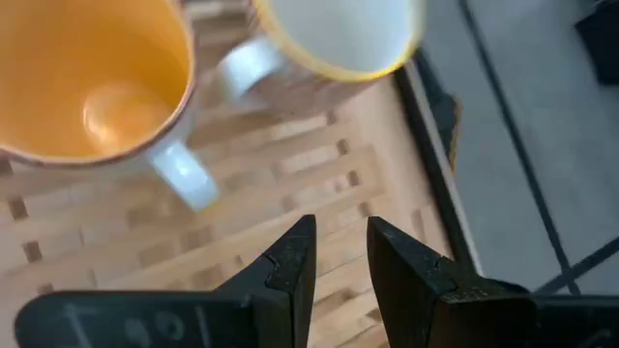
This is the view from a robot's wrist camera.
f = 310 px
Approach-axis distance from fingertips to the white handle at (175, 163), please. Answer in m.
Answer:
About 0.031 m
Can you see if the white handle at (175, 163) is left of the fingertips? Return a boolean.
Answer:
True
